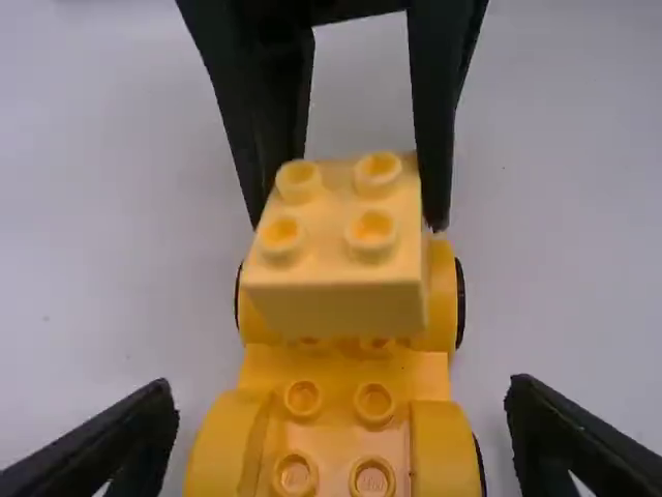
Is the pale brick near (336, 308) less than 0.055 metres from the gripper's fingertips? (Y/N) Y
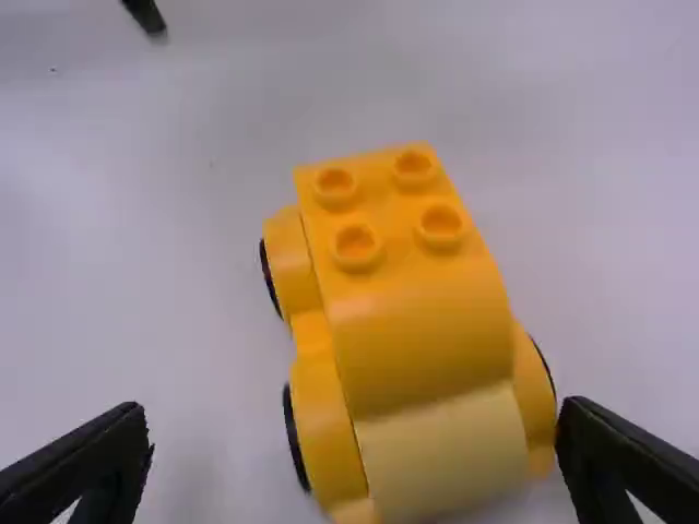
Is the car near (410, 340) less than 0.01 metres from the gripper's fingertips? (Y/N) N
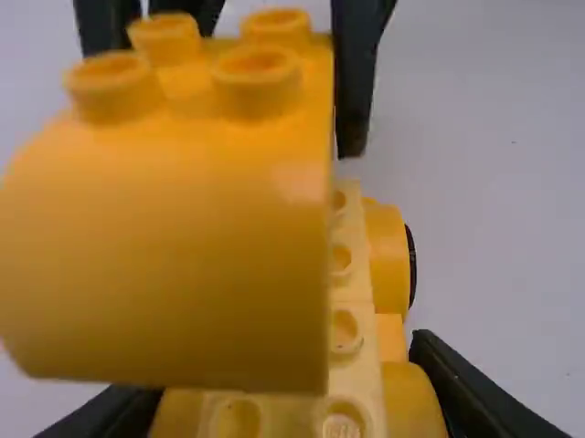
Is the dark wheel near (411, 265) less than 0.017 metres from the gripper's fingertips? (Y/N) N
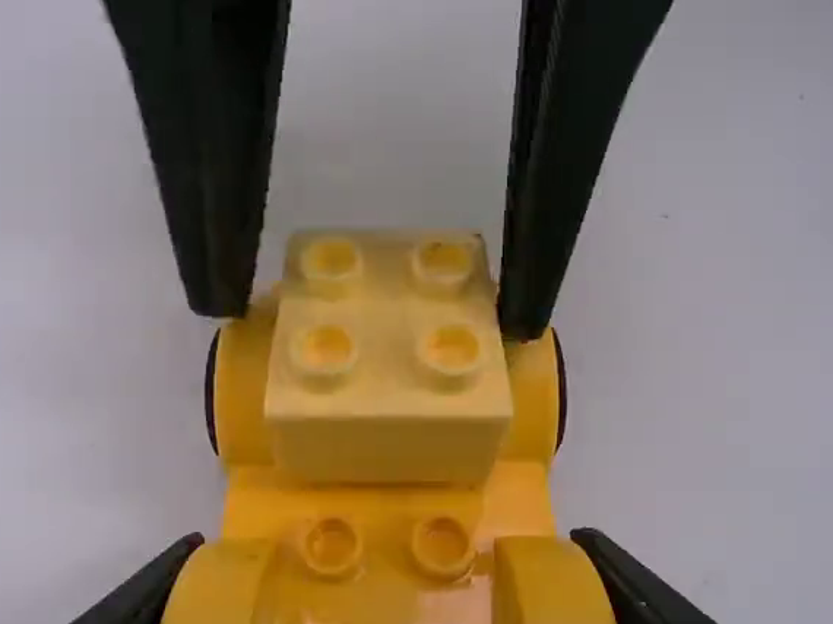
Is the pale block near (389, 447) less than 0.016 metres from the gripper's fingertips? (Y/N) N
